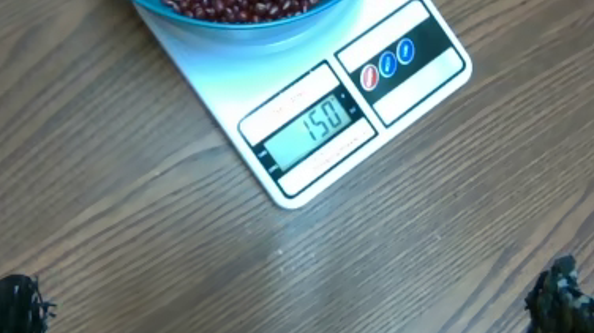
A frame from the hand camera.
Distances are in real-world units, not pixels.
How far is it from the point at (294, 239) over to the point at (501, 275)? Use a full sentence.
A string stretched from the point at (294, 239) to the point at (501, 275) would measure 13.0 centimetres.
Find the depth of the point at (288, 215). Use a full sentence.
In this image, the depth of the point at (288, 215) is roughly 31.4 centimetres.
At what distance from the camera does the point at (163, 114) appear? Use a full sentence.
The camera is separated from the point at (163, 114) by 31.4 centimetres.
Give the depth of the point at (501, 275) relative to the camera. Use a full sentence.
From the viewpoint of this photo, the point at (501, 275) is 32.3 centimetres away.
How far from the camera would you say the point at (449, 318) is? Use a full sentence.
The distance from the camera to the point at (449, 318) comes out to 31.7 centimetres.
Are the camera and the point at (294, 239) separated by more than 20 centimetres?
yes
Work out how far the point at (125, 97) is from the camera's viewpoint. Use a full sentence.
The point at (125, 97) appears at a camera distance of 31.3 centimetres.
